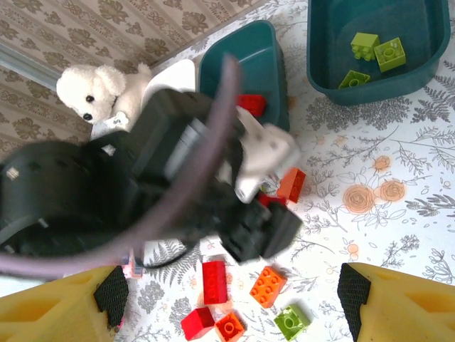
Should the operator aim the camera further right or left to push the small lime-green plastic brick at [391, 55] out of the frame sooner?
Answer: Left.
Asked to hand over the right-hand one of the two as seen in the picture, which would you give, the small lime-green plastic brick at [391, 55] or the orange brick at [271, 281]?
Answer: The small lime-green plastic brick.
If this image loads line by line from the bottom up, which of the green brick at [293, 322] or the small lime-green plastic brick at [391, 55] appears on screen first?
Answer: The green brick.
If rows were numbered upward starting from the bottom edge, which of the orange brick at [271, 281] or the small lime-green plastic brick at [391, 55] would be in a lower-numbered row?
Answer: The orange brick.
